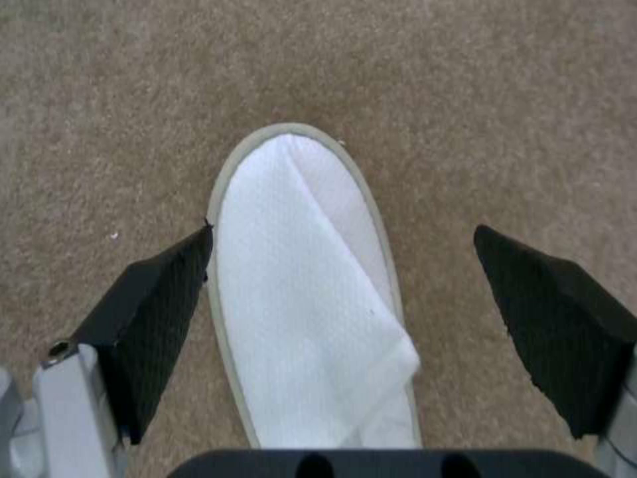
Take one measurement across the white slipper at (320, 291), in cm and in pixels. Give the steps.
Actual span ≈ 12.2 cm
Opposite edges: (213, 319), (395, 273)
Apparent span = √((395 - 213)² + (319 - 273)²) = 188 px
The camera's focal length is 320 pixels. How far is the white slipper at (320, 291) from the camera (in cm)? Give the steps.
Distance from the camera = focal length · actual span / apparent span = 320 · 12.2 / 188 = 20.8 cm
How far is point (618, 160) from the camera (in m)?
0.26
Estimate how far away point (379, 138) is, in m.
0.24
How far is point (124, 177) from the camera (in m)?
0.21
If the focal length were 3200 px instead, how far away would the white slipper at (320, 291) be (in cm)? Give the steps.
Distance from the camera = focal length · actual span / apparent span = 3200 · 12.2 / 188 = 207.7 cm
